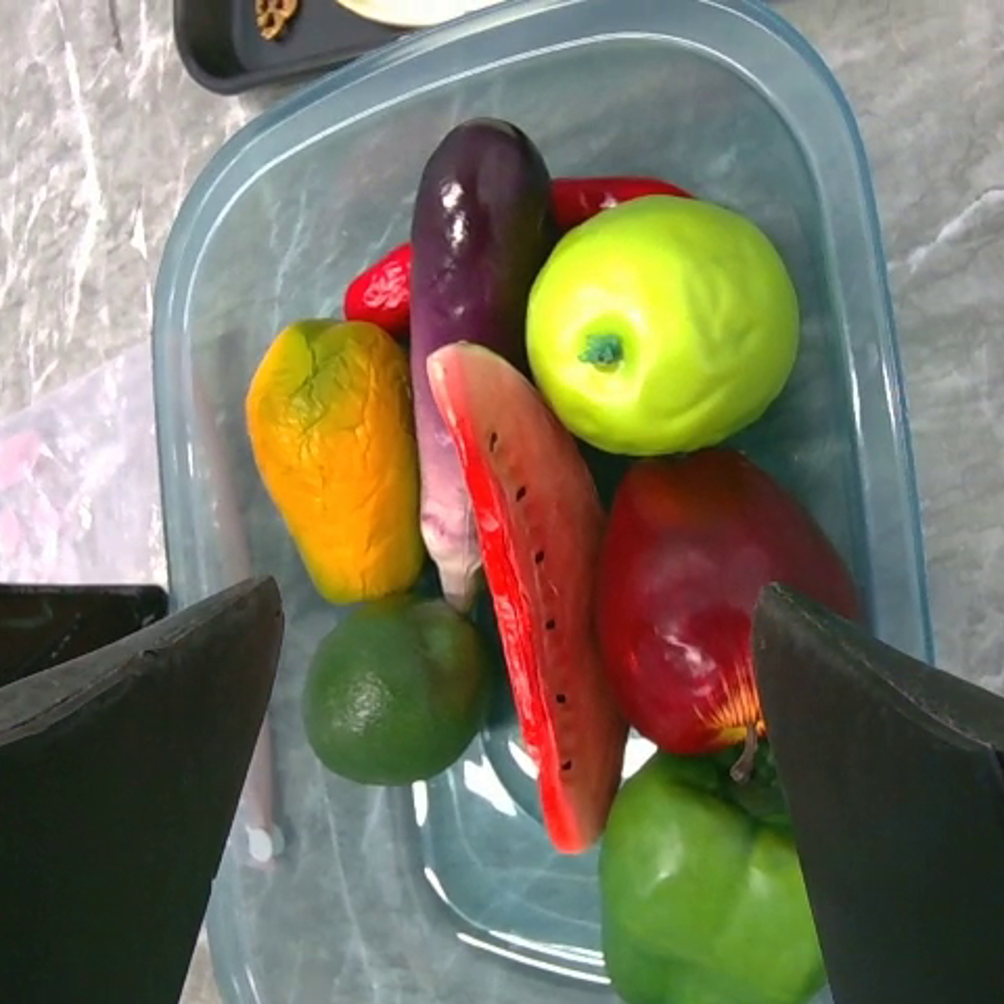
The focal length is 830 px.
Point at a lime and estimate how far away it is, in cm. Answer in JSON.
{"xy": [394, 689], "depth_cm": 27.9}
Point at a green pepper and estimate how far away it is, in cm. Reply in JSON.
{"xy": [705, 910], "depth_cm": 21.6}
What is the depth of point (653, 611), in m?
0.223
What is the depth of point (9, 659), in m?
0.272
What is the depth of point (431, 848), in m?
0.352
